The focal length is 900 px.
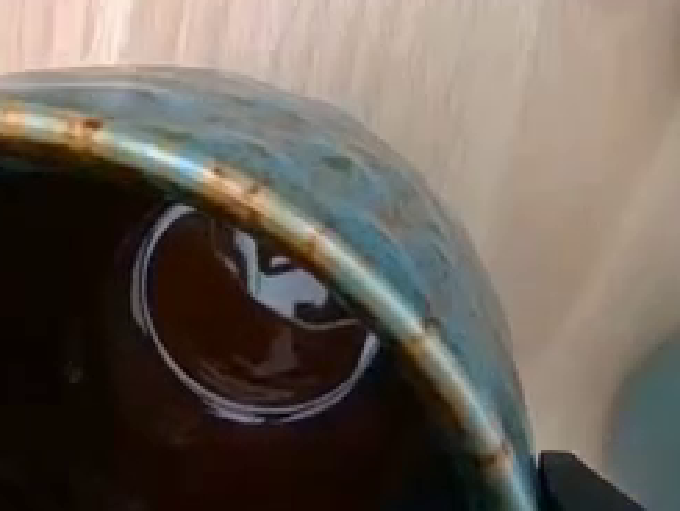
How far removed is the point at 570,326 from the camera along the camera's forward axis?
0.748ft

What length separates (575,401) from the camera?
233 millimetres

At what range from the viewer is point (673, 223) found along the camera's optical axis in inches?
8.81

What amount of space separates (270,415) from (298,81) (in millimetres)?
79

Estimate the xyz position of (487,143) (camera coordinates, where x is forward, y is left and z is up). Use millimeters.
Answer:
(218, -36, 27)

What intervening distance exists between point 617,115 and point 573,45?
20mm

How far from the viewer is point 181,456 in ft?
0.602

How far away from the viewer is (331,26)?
0.702 ft

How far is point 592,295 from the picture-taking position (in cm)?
22.7

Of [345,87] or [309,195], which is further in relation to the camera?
[345,87]

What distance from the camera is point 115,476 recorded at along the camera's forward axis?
17.4 cm

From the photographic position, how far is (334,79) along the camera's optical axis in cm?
21.7

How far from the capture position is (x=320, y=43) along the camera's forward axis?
21.5cm

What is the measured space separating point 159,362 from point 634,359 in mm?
122

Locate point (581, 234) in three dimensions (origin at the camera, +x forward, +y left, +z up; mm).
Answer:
(223, -61, 5)

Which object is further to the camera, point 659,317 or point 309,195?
point 659,317

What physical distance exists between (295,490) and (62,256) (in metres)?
0.063

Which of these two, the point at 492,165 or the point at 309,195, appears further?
the point at 492,165

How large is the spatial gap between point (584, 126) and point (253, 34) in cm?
8.1

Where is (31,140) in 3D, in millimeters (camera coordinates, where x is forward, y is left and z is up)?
(89, 29, 11)
